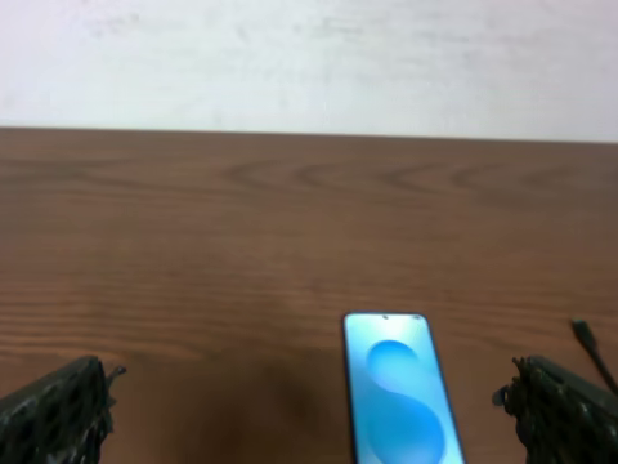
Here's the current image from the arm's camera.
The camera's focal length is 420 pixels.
In the wrist camera image, what side-to-side and up-down translation aligns the tool tip with the phone at (404, 433)? Reply in plain English.
Answer: Translate 6.9 centimetres to the right and 18.4 centimetres down.
Along the line the hand is pointing, how far ahead of the fingertips does the phone at (404, 433) lie? Reply in plain English.
Answer: Approx. 13.0 centimetres.
